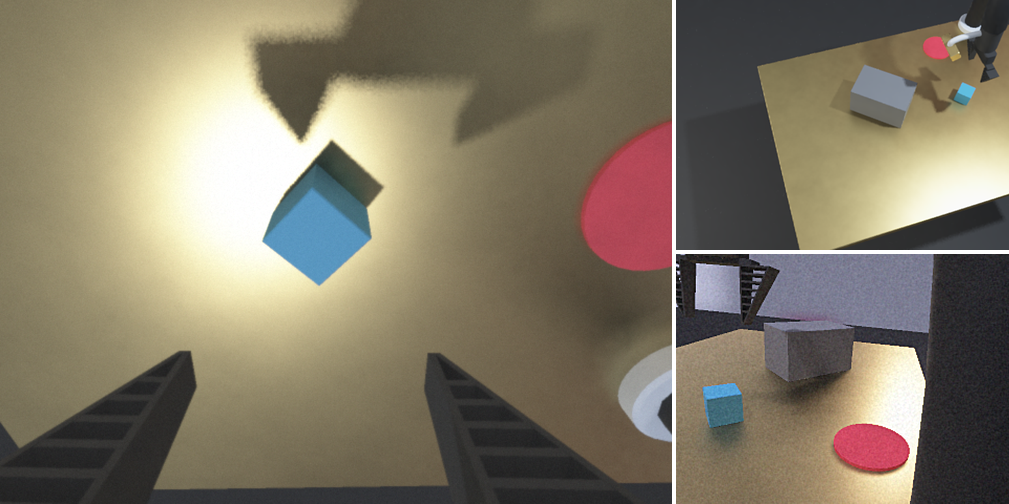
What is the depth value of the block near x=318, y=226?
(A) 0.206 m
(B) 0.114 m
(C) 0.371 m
(A)
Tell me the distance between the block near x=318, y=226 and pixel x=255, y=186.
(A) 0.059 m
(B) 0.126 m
(A)
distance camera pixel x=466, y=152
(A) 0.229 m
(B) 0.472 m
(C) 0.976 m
(A)
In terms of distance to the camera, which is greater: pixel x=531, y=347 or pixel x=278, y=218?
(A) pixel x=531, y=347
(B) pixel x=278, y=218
(A)
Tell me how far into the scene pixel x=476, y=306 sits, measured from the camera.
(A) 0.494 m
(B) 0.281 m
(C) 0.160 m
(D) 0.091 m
(B)
